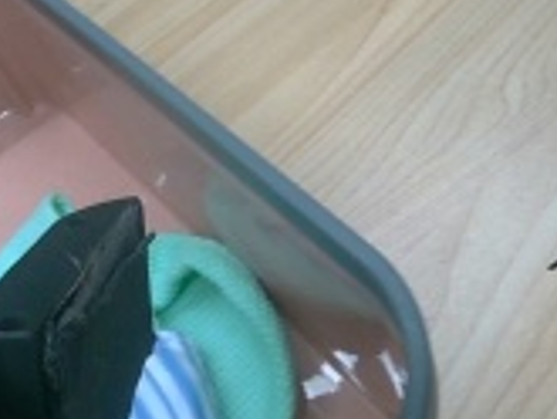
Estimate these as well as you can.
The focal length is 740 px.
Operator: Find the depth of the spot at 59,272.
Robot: The spot at 59,272 sits about 0.085 m away.
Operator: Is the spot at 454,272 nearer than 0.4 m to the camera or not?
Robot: Yep.
